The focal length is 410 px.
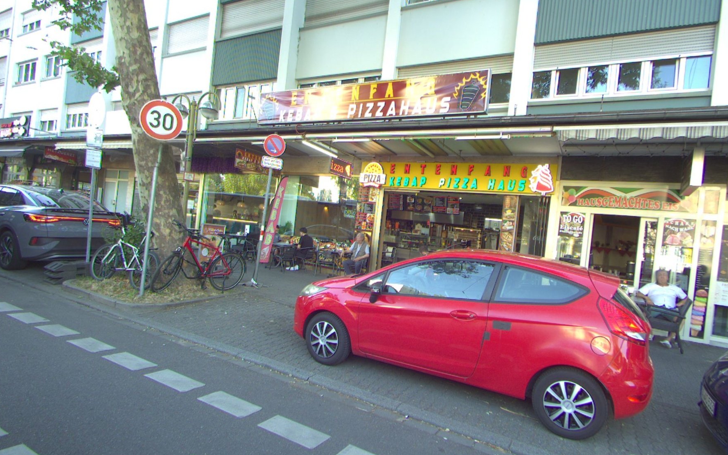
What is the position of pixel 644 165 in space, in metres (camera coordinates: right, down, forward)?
(5.57, -1.18, 7.99)

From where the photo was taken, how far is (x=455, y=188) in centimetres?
983

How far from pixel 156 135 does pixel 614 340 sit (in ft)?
21.0

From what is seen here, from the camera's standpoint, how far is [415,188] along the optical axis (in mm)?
10461

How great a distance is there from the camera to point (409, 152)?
1032 centimetres

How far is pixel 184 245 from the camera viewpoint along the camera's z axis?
683 cm

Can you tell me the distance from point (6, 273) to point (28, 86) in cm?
2111

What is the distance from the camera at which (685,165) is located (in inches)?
294

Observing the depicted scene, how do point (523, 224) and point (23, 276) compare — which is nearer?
point (23, 276)

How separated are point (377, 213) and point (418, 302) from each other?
23.1 feet

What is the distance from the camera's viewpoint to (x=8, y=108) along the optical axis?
23984 mm

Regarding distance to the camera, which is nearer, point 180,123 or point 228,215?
point 180,123

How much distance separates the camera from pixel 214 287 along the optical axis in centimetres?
739

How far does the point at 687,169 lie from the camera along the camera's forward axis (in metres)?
7.06

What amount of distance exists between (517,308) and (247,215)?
17.5 meters

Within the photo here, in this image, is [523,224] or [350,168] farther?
[523,224]

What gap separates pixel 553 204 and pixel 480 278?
18.5ft

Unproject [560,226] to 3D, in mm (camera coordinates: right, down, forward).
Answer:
(4235, -19, 8682)

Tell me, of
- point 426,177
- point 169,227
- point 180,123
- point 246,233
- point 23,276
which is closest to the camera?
point 180,123

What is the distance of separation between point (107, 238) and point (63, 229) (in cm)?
139

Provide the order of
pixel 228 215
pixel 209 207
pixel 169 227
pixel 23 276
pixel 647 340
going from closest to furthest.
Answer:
pixel 647 340 < pixel 169 227 < pixel 23 276 < pixel 209 207 < pixel 228 215

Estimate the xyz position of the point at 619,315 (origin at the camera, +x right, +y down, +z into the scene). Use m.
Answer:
(2.17, 0.72, 3.39)

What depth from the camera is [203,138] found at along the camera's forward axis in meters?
11.7
